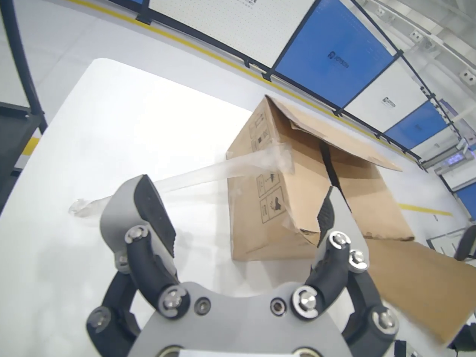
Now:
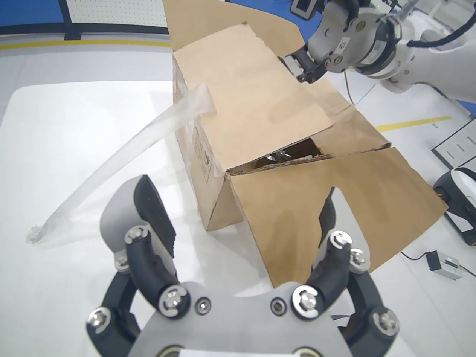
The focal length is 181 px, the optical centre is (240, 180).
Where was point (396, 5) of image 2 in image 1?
[433, 98]
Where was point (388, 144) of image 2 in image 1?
[412, 237]
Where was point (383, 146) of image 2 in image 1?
[408, 238]
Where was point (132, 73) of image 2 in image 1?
[184, 72]
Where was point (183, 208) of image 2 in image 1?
[215, 229]
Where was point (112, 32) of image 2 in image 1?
[179, 30]
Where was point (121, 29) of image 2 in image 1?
[189, 31]
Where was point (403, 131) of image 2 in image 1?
[406, 212]
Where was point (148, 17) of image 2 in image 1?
[216, 30]
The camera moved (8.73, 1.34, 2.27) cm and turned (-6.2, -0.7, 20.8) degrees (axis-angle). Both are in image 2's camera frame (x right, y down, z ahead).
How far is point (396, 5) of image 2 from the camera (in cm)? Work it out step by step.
Same point in image 1: (433, 98)
Lens distortion: too large to triangulate
Depth by eye ≈ 238.9 cm
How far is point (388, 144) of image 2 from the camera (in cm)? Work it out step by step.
Same point in image 1: (412, 237)
Lens distortion: too large to triangulate
Depth by eye ≈ 29.3 cm
